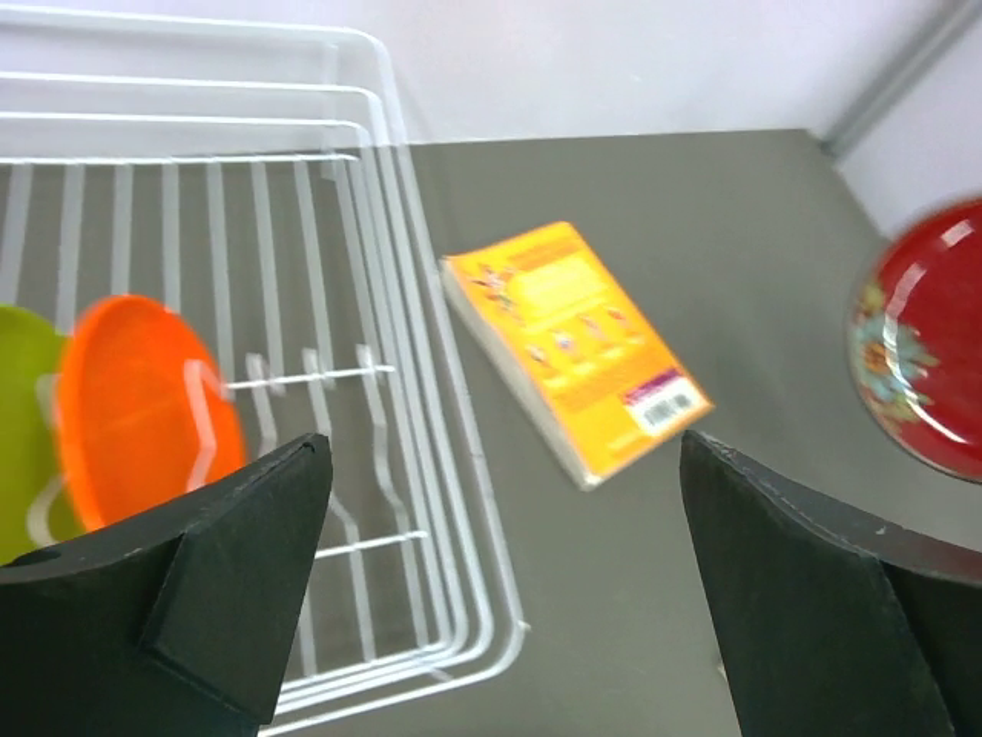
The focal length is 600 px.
Suppose the dish rack at pixel x=161, y=185 gets nudged to the right in the picture; would it end up more centred? Yes
Which half of the photo, left or right, would you crop off to get rid of the part of the lime green round plastic plate at pixel x=36, y=510? Left
Was the camera aimed too far left to have the dark red plate at pixel x=915, y=323 centred? Yes
